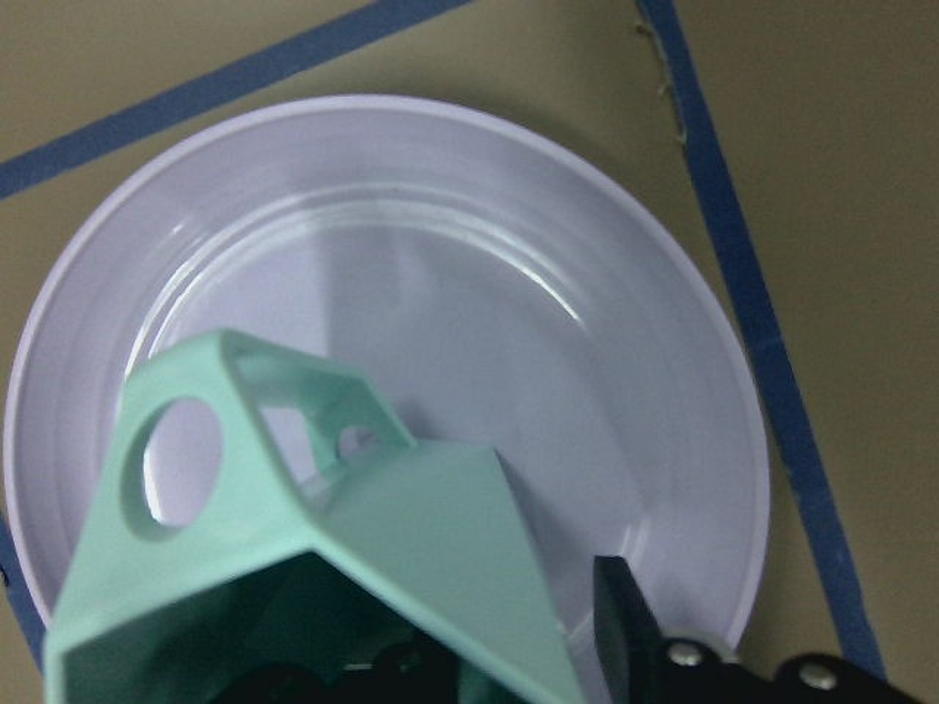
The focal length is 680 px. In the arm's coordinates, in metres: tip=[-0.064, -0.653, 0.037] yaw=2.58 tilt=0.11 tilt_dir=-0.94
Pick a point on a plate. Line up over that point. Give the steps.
Plate: at (421, 242)
Going straight down, the gripper lands at: (530, 544)
Offset right in the image ~ -0.028 m
Offset up in the image ~ 0.086 m
Image right, in the arm's axes = (cos(yaw), sin(yaw)) = (cos(2.58), sin(2.58)) = (-0.846, 0.533)
Image up, in the arm's axes = (-sin(yaw), cos(yaw)) = (-0.533, -0.846)
Move = offset right * image right + offset up * image up = -0.028 * (-0.846, 0.533) + 0.086 * (-0.533, -0.846) = (-0.022, -0.088) m
Goal = tip + move = (-0.064, -0.653) + (-0.022, -0.088) = (-0.086, -0.741) m
Length of the move = sqrt((-0.022)**2 + (-0.088)**2) = 0.091 m
Lined up to begin with (within 0.02 m)? 0.091 >= 0.02, so no
